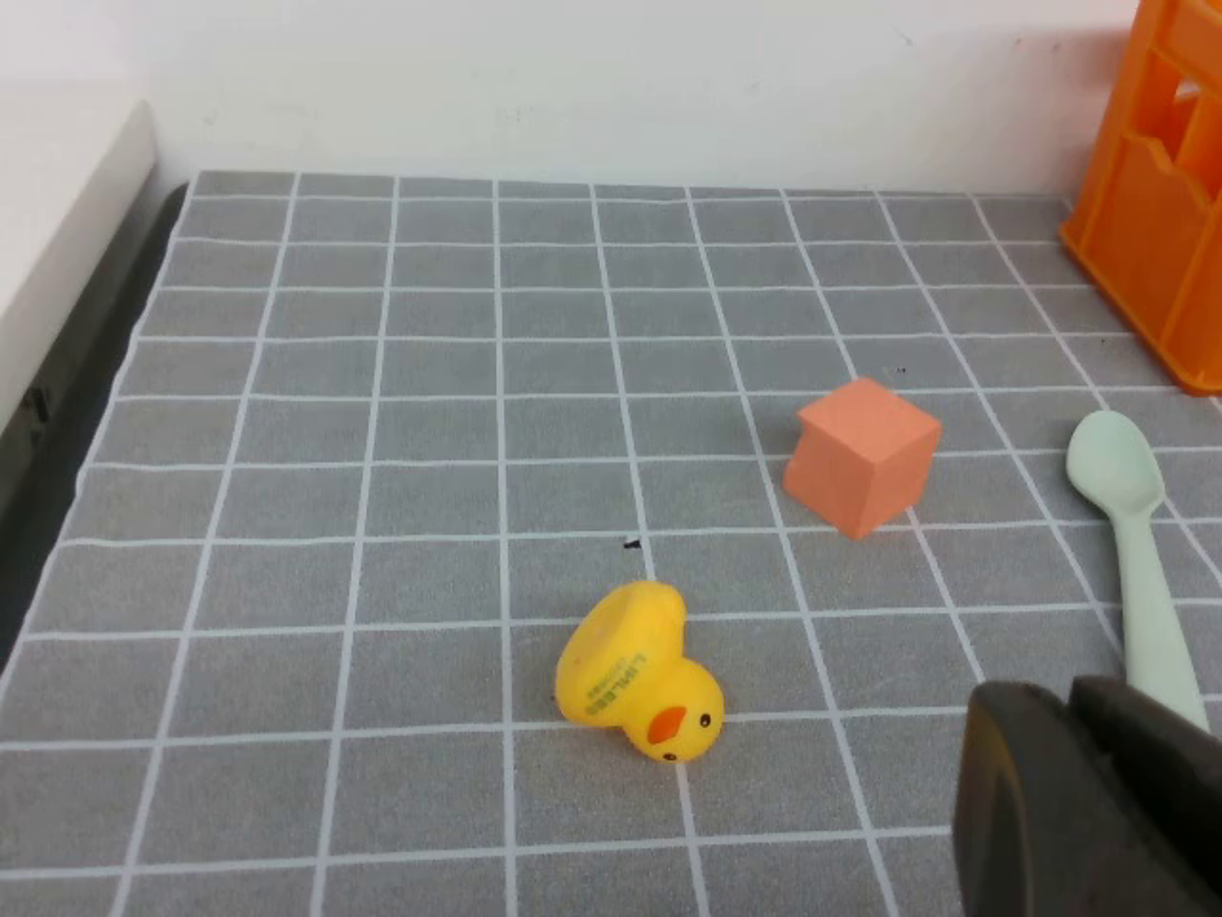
Q: How far is it from the spoon at 1114,469 over to the yellow duck at 625,677? No need to be exact. Don't use digits.
A: Twenty-five centimetres.
